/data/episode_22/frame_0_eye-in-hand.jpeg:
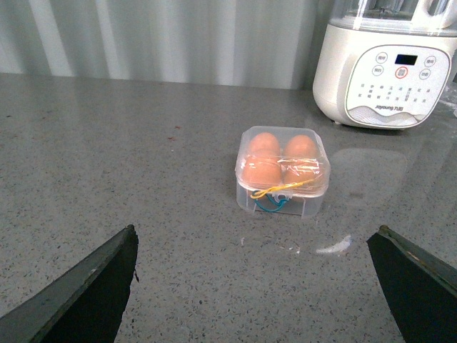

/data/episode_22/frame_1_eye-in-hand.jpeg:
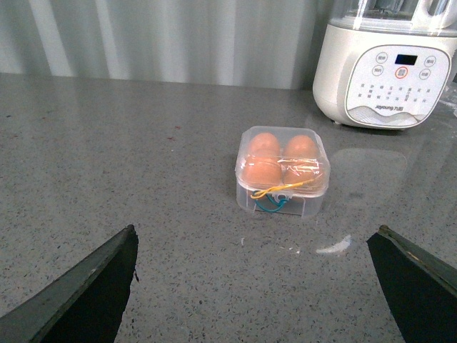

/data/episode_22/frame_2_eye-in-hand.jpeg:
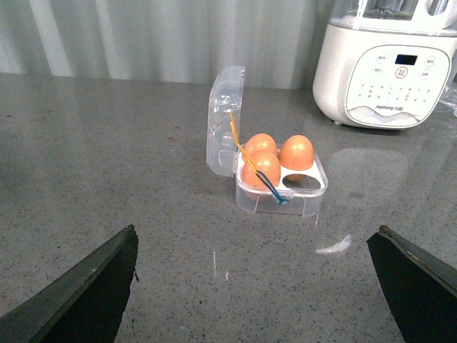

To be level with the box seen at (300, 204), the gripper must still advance 0.17 meters.
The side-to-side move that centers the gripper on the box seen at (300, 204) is 0.07 meters right.
